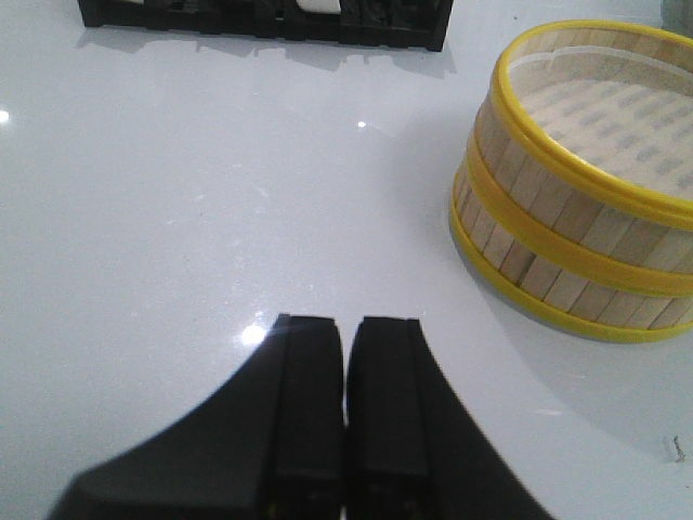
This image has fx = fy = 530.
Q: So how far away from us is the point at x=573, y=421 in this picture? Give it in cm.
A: Looks like 33.1 cm.
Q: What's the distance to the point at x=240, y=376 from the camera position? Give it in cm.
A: Approximately 8.9 cm.
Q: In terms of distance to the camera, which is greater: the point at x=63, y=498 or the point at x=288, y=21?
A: The point at x=288, y=21 is farther.
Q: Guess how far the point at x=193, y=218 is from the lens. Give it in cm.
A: 41.2 cm, roughly.
